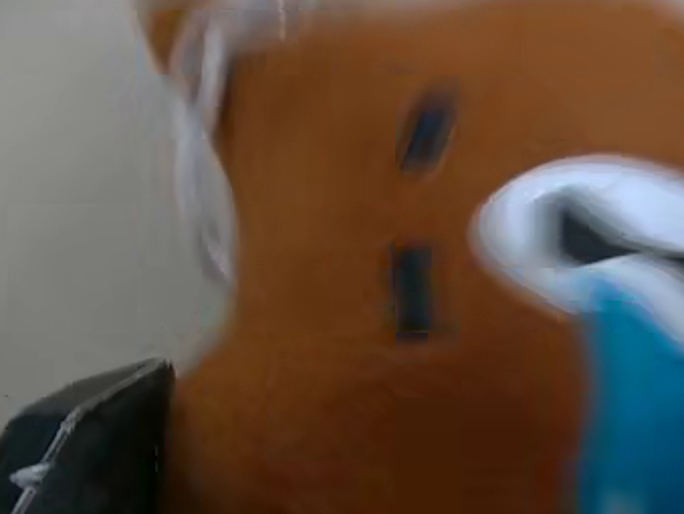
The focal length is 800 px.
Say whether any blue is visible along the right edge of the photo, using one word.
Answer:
Yes
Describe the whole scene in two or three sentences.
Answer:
A blurry orange-brown object, which looks like a toy's face turned sideways, fills most of the view. It has two dark rectangular marks, a white rounded patch with black inside it, and a blue area at the lower right. A black part of the gripper shows at the lower left against a plain pale grey background.
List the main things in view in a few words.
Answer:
orange-brown toy-like object, black gripper part, pale grey surface
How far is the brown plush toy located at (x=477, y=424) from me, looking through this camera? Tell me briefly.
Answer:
8.0 cm.
